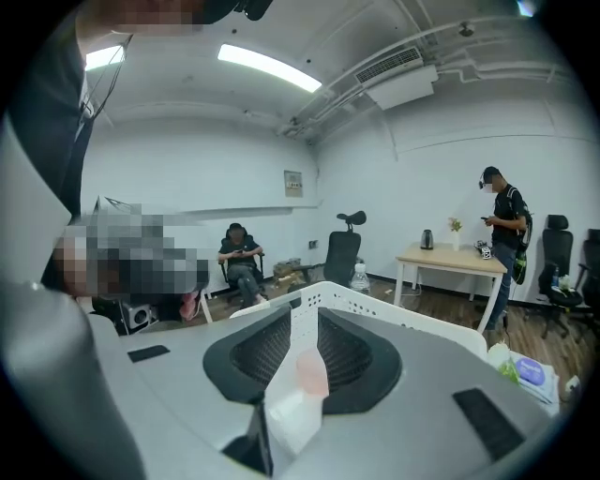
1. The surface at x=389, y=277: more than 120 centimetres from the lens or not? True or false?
true
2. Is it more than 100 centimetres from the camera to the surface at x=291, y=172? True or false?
true
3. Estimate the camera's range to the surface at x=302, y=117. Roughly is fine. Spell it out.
two hundred sixteen centimetres
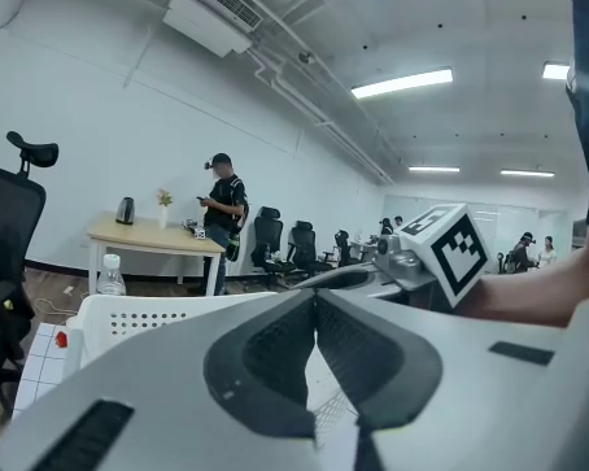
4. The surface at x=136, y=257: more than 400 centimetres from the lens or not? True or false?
false
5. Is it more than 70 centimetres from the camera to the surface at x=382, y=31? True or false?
true
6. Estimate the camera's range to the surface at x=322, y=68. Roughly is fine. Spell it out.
two hundred thirty-four centimetres
